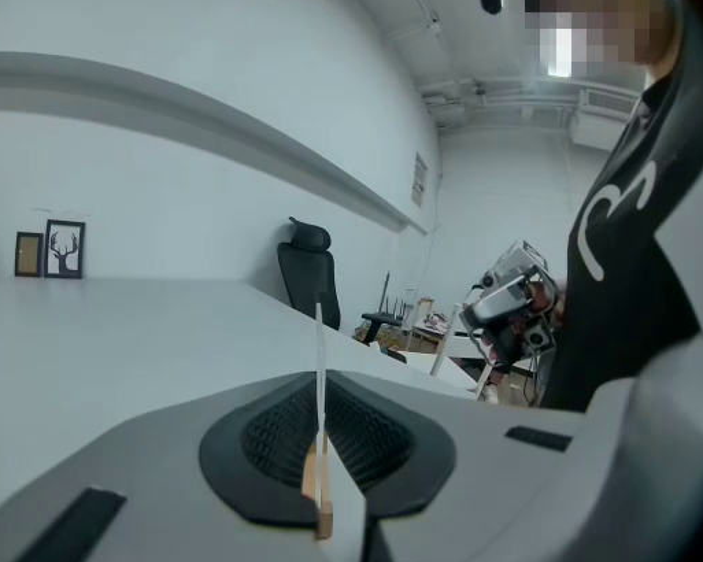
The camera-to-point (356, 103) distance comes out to 106 centimetres.
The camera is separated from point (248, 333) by 43 centimetres.
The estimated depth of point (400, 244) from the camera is 217 centimetres.
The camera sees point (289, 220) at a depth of 99 centimetres.
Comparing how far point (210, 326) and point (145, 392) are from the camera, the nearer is point (145, 392).
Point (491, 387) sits 151 centimetres from the camera.
